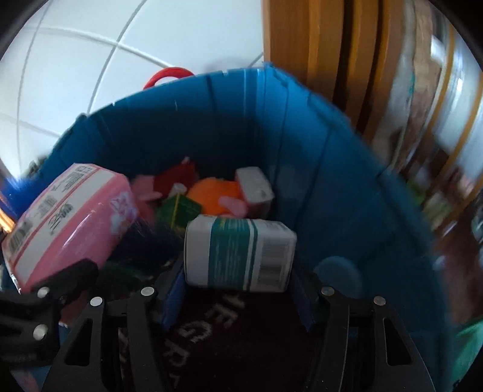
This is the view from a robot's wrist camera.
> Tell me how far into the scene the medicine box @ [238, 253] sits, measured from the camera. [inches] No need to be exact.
4 inches
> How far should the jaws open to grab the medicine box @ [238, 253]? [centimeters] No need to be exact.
4 centimeters
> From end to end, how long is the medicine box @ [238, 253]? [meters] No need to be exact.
0.06 meters
